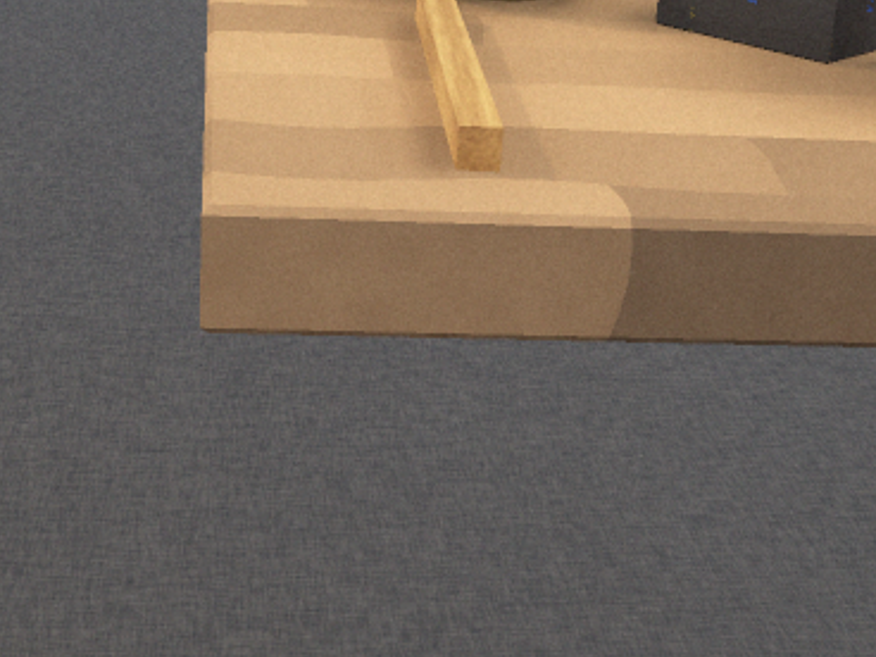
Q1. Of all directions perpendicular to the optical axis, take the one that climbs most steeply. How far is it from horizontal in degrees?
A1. 68

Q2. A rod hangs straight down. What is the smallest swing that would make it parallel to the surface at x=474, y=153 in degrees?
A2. 0

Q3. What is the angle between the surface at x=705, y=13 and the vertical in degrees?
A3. 0

